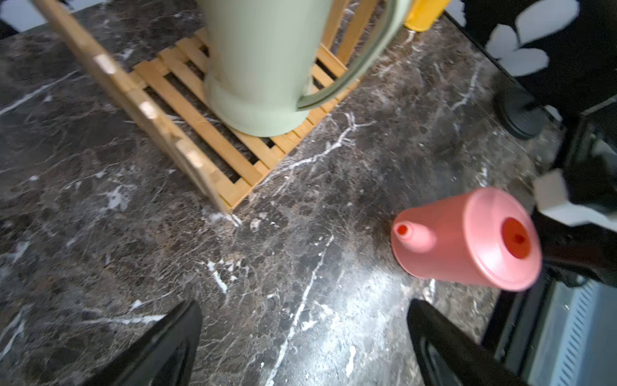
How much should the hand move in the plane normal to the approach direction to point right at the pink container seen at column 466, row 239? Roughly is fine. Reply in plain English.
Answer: It's 154mm right and 45mm down.
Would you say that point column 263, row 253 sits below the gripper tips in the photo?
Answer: No.
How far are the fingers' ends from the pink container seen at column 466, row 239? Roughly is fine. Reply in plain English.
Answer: The pink container sits 188mm from the gripper's fingertips.
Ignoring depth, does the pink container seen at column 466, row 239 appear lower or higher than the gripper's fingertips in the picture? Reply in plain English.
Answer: In the picture, the pink container seen at column 466, row 239 appears higher than the gripper's fingertips.
